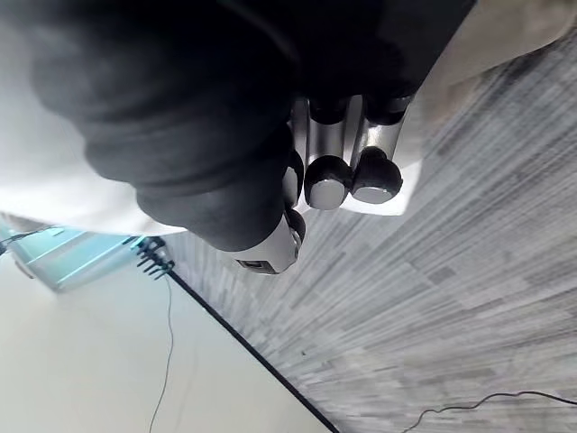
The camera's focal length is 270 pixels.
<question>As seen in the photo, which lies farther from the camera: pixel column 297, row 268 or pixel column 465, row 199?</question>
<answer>pixel column 297, row 268</answer>
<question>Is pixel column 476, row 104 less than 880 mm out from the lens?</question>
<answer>yes</answer>
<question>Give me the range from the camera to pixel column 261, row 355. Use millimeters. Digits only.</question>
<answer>2315</answer>
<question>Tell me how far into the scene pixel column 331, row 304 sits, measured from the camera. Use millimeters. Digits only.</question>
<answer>1129</answer>
